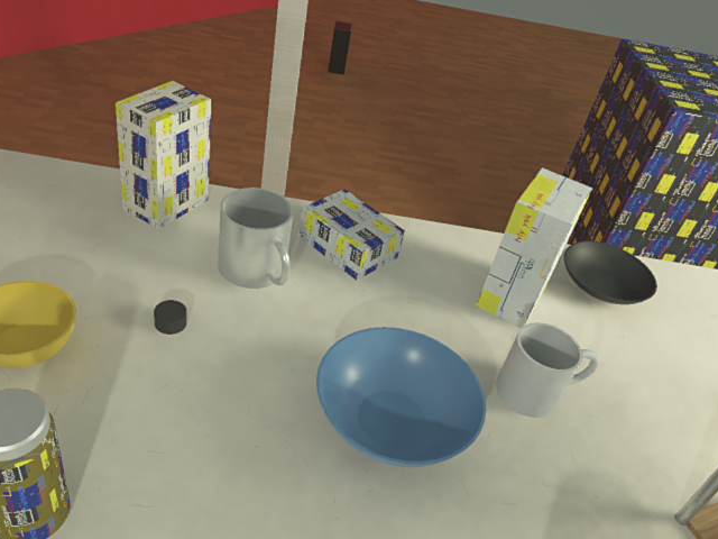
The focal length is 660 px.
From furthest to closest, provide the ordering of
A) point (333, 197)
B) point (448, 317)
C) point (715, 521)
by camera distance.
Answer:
point (333, 197)
point (448, 317)
point (715, 521)

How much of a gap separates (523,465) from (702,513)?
17.9 centimetres

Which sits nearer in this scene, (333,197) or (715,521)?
(715,521)

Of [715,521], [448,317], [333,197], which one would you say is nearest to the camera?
[715,521]

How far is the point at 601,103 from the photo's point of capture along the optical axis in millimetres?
2143

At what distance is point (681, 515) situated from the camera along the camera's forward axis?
25.65 inches

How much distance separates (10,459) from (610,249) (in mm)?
814

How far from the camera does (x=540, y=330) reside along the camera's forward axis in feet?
2.42

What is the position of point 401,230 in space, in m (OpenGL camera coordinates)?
(0.056, 0.051, -0.870)

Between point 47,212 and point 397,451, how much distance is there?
0.55 m

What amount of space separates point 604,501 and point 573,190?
352 mm

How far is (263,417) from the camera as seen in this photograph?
0.67 meters

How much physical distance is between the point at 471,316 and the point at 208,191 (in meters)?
0.40

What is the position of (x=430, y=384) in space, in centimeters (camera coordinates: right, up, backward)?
(7.7, -12.5, -71.8)

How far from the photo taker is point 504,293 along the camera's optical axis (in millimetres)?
824

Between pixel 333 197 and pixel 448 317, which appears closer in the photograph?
pixel 448 317

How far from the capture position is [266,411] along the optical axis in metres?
0.67

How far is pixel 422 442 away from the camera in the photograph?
2.198 ft

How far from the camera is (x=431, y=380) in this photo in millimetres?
719

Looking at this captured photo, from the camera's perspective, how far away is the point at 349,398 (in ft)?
2.28

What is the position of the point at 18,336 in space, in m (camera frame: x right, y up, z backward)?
(-0.358, -0.070, -0.683)

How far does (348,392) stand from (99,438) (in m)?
0.25
